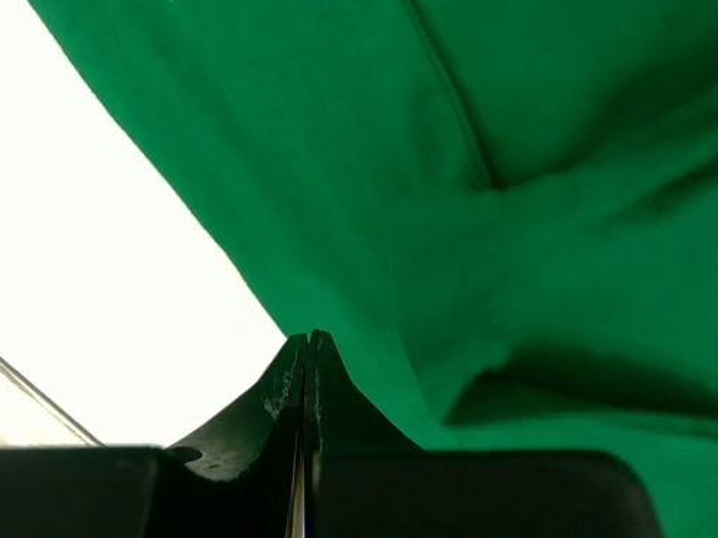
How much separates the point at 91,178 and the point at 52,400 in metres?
0.19

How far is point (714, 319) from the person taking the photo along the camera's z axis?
5.46 inches

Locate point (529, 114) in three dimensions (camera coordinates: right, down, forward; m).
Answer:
(0.036, -0.033, 0.124)

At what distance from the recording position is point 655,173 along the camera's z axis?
119 millimetres

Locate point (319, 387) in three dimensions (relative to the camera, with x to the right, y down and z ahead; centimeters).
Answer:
(-0.7, 2.1, 10.3)

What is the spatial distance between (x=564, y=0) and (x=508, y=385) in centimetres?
10.6

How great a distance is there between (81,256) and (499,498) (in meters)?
0.22

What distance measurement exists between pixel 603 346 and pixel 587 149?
5.6 centimetres

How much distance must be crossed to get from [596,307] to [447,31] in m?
0.08

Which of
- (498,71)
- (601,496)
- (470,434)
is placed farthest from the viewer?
(470,434)

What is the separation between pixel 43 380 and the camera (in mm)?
304

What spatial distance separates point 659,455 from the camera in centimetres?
16.6

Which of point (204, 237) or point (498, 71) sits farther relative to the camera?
point (204, 237)

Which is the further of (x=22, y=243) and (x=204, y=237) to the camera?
(x=22, y=243)

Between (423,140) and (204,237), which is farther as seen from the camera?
(204,237)

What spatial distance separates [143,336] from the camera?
0.24 meters

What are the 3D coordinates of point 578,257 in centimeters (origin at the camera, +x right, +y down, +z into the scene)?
(5.3, -0.3, 13.9)

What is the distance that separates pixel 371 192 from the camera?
15.1 cm

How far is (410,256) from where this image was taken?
0.16 metres

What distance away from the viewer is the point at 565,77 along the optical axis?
117 mm

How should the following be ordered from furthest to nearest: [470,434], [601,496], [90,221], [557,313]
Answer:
[90,221]
[470,434]
[557,313]
[601,496]

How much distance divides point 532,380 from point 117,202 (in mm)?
146

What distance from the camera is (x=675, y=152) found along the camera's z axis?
0.379ft
